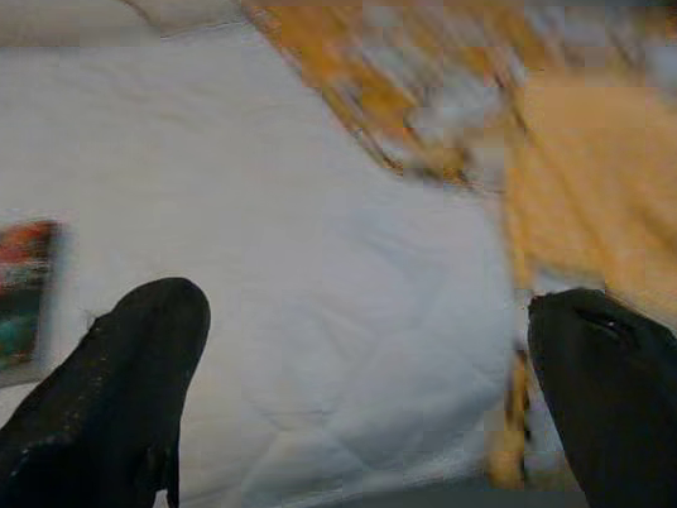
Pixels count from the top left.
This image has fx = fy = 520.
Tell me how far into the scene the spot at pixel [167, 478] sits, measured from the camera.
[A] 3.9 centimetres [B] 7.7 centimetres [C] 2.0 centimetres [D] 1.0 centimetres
[B] 7.7 centimetres
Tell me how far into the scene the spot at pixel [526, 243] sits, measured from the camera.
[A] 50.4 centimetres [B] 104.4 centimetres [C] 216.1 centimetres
[A] 50.4 centimetres
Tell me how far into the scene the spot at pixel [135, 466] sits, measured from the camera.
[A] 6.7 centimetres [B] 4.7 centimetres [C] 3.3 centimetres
[A] 6.7 centimetres
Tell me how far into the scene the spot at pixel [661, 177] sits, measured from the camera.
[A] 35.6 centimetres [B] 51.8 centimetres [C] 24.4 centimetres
[B] 51.8 centimetres
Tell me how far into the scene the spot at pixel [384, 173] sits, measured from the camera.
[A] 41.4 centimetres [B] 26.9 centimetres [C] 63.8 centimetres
[C] 63.8 centimetres
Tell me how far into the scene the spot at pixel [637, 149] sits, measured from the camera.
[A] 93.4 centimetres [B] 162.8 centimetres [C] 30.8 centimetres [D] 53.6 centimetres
[D] 53.6 centimetres
